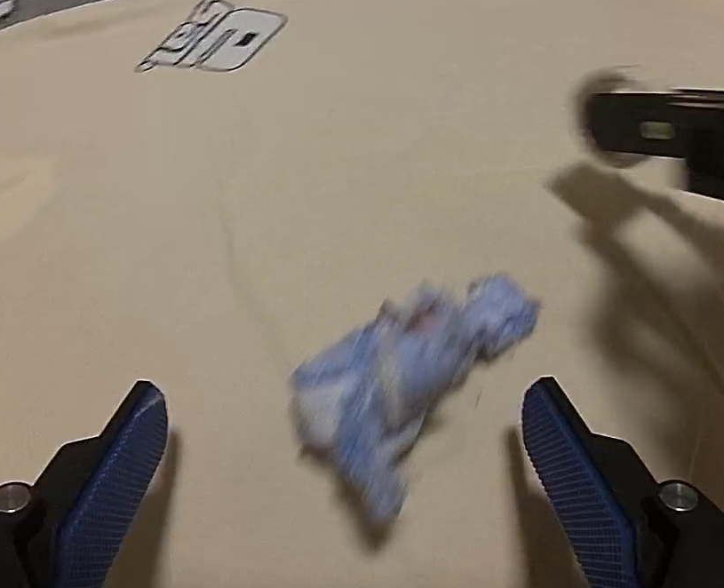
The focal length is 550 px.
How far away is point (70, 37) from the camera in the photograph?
26.3 centimetres

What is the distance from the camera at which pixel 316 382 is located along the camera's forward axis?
0.119 meters

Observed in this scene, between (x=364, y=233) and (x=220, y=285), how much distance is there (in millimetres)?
49

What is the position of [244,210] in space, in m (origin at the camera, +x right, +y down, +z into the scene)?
(-0.040, -0.028, 0.181)

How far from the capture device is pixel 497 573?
0.368ft

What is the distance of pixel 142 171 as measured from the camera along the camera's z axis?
19.2 centimetres

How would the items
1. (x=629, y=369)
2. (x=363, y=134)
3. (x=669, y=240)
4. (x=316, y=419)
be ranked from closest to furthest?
(x=316, y=419) < (x=629, y=369) < (x=669, y=240) < (x=363, y=134)

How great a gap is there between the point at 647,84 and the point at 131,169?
0.847ft

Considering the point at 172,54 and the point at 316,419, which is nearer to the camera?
the point at 316,419

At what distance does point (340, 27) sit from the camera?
26.6 cm

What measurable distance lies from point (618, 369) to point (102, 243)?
169 mm

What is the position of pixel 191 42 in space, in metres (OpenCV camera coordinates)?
(-0.089, -0.130, 0.254)

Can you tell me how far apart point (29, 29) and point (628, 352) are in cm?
36.7

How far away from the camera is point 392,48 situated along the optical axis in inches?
10.00

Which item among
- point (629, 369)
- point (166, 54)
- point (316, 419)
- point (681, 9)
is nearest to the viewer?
point (316, 419)

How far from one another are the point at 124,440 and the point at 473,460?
0.268 feet

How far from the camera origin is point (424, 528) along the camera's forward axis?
0.119m

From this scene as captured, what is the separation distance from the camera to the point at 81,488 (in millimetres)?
78

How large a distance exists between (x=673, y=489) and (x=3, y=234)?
0.214 metres

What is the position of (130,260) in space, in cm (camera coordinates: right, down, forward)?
(-7.5, -1.0, 16.6)

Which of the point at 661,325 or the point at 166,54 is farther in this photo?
the point at 166,54

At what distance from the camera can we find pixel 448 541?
117 millimetres

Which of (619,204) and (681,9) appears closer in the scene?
(619,204)
